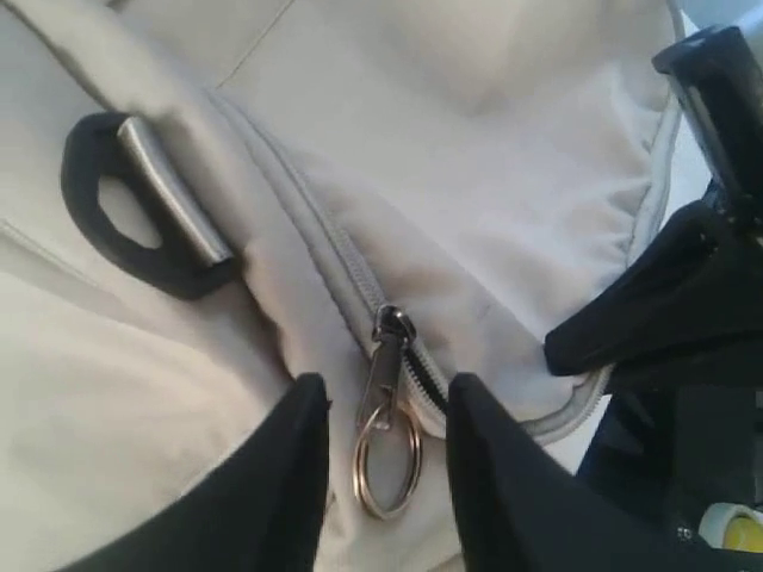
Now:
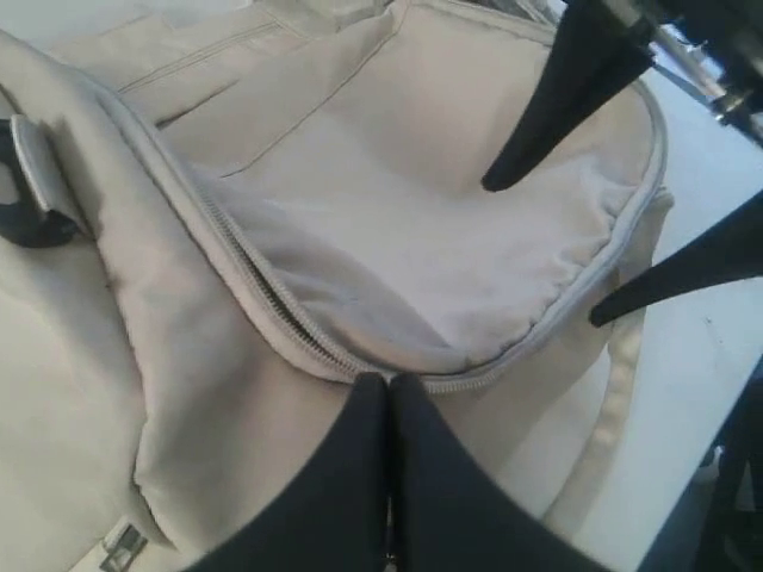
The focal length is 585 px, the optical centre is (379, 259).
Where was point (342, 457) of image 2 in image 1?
on the gripper
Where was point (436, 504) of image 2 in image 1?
on the gripper
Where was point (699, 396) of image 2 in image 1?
hidden
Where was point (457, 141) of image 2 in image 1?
[468, 43]
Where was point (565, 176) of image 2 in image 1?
[590, 96]
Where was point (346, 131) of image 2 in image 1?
[339, 26]
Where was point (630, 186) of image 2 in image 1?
[657, 112]
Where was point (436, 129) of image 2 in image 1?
[444, 26]
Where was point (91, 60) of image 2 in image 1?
out of view
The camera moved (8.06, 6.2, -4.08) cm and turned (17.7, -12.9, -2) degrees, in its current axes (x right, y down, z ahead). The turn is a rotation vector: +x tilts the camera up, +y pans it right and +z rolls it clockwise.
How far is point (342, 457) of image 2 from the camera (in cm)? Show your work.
In image 1: it moves with the camera, so can't triangulate
Estimated depth: about 8.4 cm
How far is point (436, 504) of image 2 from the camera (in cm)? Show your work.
In image 1: it moves with the camera, so can't triangulate
Estimated depth: about 7.2 cm
